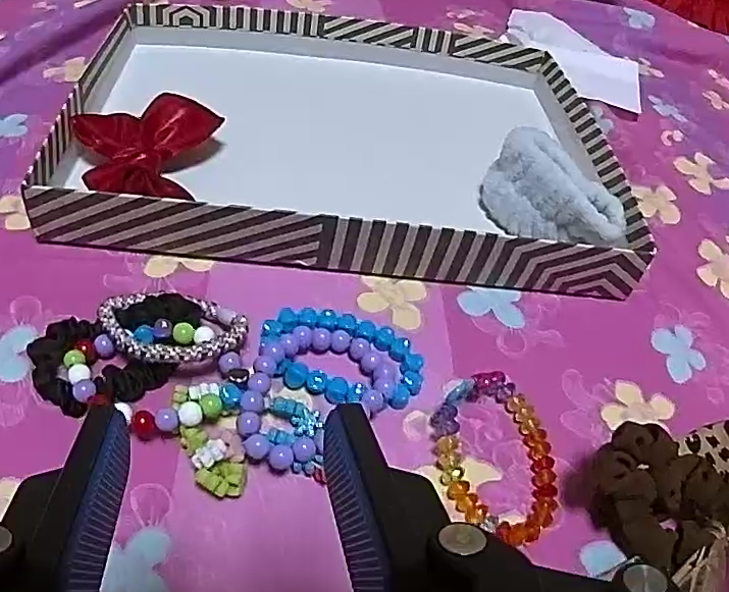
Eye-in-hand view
Query: Need to know if the striped tray at pixel (330, 250) is further from the camera than the spot at (195, 373).
Result: yes
Query: At what distance from the camera does the spot at (355, 426) appear?
Result: 0.116 m
Query: Find the depth of the spot at (406, 71).
Result: 0.464 m
Query: Guess how far the spot at (98, 15) is from the lens.
Result: 0.435 m
Query: Give me the range from the camera to the spot at (76, 567).
Result: 0.073 m
Query: Please report the distance between the lens and the spot at (219, 462).
Result: 0.224 m
Query: please estimate depth for the spot at (624, 2)
Result: 0.685 m
Query: How distant is the spot at (219, 462) from the striped tray at pixel (330, 250)?
Result: 0.120 m
